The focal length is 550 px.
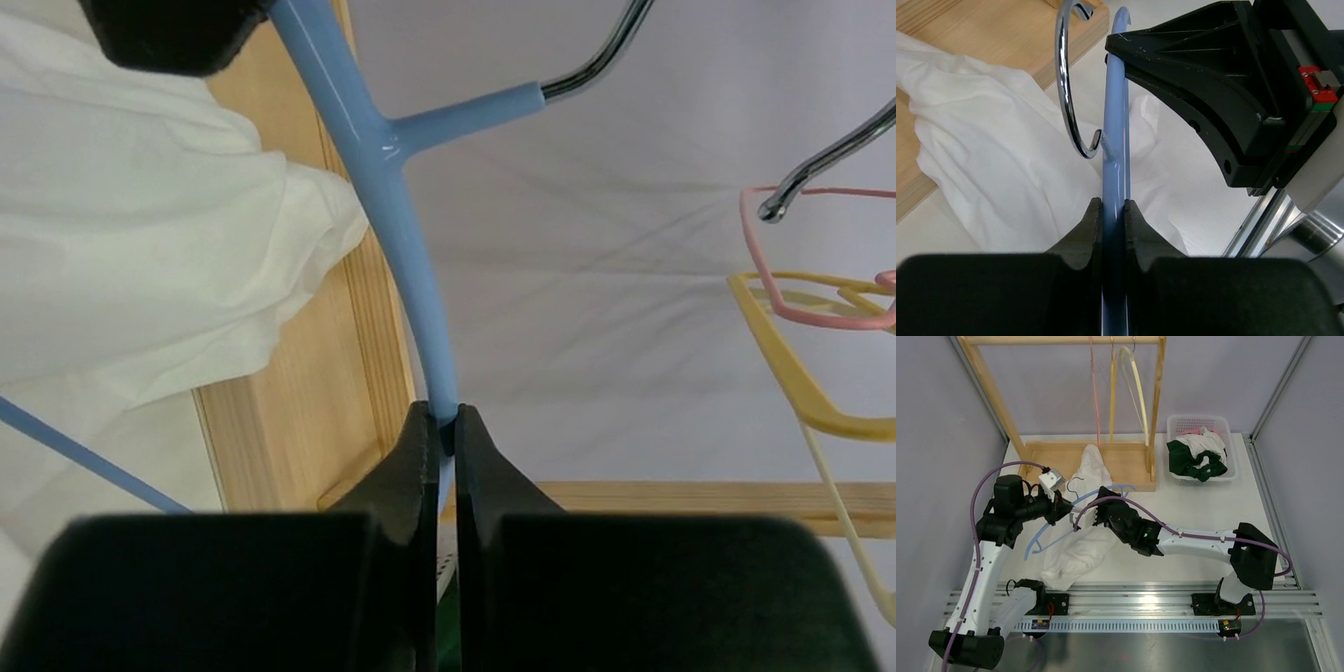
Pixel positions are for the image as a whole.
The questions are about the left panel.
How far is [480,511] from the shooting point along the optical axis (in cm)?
7.5

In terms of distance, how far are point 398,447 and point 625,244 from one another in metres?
0.521

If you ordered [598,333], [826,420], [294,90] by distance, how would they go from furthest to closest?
[598,333] → [294,90] → [826,420]

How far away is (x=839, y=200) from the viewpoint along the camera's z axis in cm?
50.4

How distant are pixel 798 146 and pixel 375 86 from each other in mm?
439

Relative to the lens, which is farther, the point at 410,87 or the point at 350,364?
the point at 410,87

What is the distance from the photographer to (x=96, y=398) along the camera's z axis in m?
0.289

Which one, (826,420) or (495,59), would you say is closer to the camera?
(826,420)

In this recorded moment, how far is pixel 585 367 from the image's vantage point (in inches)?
24.52

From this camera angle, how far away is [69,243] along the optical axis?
270 millimetres

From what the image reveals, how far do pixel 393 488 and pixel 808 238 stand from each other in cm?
57.0

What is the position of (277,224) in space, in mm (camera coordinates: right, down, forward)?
(-112, -75, 348)

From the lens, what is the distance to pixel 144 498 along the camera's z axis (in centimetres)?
32.8

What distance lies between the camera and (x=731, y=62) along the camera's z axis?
0.504m

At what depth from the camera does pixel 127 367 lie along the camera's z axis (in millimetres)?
300

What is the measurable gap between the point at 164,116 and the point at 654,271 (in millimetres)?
464

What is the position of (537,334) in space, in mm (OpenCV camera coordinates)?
(96, -9, 632)
